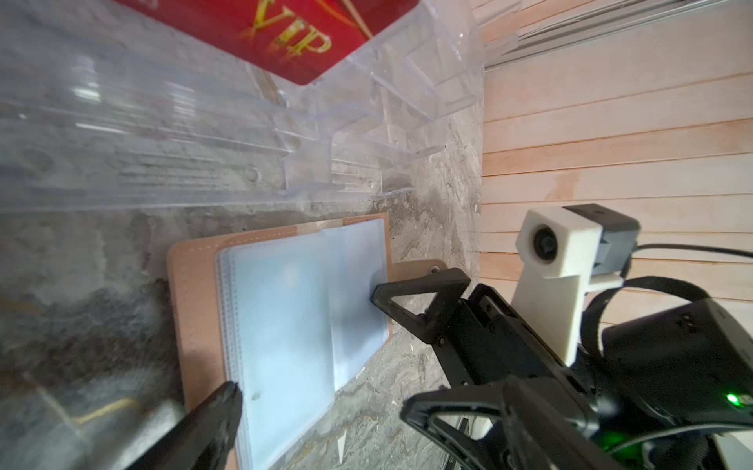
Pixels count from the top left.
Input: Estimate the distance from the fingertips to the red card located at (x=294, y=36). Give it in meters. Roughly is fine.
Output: That's about 0.11 meters.
